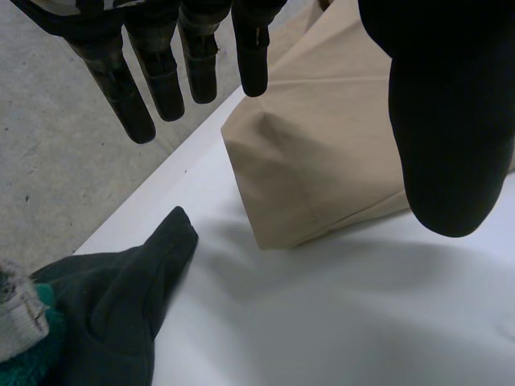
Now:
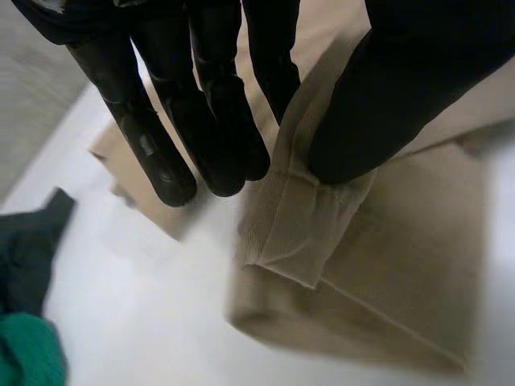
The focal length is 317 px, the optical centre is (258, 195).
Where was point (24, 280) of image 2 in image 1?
[104, 370]
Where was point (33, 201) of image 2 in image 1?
[116, 247]
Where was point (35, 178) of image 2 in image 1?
[119, 222]
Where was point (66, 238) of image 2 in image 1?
[182, 294]
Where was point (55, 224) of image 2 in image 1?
[170, 264]
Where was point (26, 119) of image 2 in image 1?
[124, 157]
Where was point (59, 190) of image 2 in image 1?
[179, 211]
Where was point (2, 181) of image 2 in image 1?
[79, 226]
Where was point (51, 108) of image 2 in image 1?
[152, 149]
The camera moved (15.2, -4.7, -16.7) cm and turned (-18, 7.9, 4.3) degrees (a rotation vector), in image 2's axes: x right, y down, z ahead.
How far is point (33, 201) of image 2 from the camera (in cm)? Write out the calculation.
Same point in image 1: (116, 247)
Lens distortion: small
Without the rotation = (116, 247) rotated by (18, -7.9, -4.3) degrees = (62, 160)
Shift in y = 160 - 201 = -41 px
Pixels from centre = 160 - 195 = -35 px
Depth = (focal length · move down - pixels from centre · move ahead) / shift = (317 · (-4.7) - (-35) · (-16.7)) / (-41) = (-1489.9 - 584.5) / (-41) = -2074.4 / (-41) = 50.6 cm
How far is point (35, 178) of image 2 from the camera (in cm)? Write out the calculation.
Same point in image 1: (119, 222)
Lens distortion: small
Without the rotation = (119, 222) rotated by (18, -7.9, -4.3) degrees = (58, 133)
Shift in y = 133 - 178 = -45 px
Pixels from centre = 133 - 195 = -62 px
Depth = (focal length · move down - pixels from centre · move ahead) / shift = (317 · (-4.7) - (-62) · (-16.7)) / (-45) = (-1489.9 - 1035.4) / (-45) = -2525.3 / (-45) = 56.1 cm
